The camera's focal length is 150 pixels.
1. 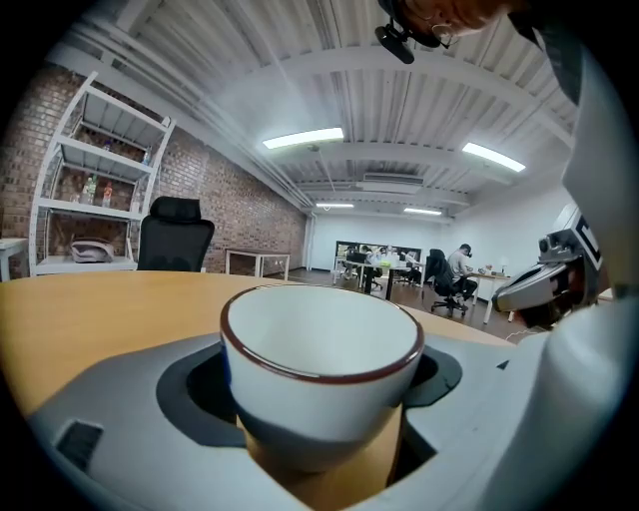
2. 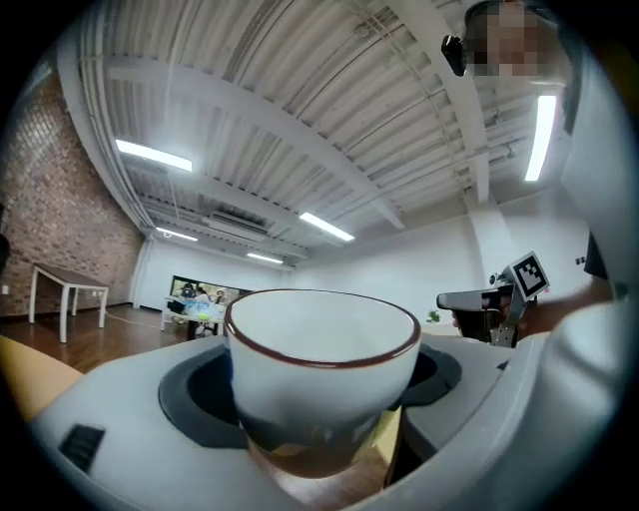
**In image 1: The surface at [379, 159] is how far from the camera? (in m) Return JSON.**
{"value_m": 2.33}

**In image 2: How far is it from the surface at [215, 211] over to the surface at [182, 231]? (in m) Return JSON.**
{"value_m": 1.85}

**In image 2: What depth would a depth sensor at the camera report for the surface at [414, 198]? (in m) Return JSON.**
{"value_m": 2.35}

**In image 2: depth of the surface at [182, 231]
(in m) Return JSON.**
{"value_m": 3.52}

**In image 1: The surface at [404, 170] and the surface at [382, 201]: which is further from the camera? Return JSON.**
{"value": "surface at [382, 201]"}

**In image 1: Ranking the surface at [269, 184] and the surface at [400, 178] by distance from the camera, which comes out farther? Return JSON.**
{"value": "surface at [269, 184]"}

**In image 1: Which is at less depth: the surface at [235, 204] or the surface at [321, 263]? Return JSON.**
{"value": "surface at [235, 204]"}

